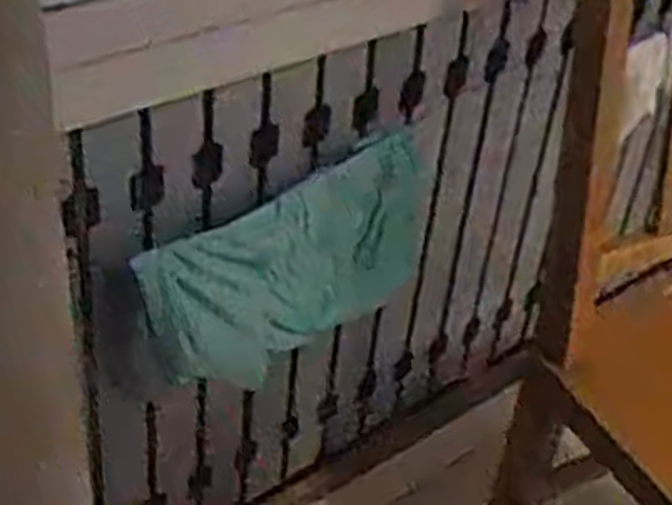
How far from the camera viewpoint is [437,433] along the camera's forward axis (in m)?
1.32

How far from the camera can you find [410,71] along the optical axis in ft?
3.20

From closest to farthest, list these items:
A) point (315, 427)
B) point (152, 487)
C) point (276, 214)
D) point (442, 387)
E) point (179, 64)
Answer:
1. point (179, 64)
2. point (276, 214)
3. point (152, 487)
4. point (315, 427)
5. point (442, 387)

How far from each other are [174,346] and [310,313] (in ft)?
0.46

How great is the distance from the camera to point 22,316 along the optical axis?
845mm

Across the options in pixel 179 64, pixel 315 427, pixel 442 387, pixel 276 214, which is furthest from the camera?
pixel 442 387

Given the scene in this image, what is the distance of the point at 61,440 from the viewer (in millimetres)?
944

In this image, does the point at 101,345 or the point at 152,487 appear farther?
the point at 152,487

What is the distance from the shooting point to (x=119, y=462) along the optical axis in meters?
1.00

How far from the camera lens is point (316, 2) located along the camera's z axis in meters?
0.81

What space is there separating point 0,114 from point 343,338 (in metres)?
0.56

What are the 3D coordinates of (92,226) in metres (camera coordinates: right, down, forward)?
(-0.194, -0.021, 0.817)

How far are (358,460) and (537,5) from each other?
1.846 ft

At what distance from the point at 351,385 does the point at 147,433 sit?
0.28 m

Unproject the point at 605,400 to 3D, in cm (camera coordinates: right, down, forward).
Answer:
(26.0, 14.3, 101.2)

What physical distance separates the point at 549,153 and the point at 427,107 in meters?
0.25

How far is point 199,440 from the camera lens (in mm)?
1062

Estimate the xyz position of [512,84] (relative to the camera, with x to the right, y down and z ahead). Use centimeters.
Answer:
(18.8, -17.9, 111.6)

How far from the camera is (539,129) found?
1.19 metres

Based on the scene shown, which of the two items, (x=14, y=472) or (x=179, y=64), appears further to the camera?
(x=14, y=472)

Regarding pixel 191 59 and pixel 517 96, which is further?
pixel 517 96

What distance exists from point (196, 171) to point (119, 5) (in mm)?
198

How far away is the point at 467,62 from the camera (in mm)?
1034
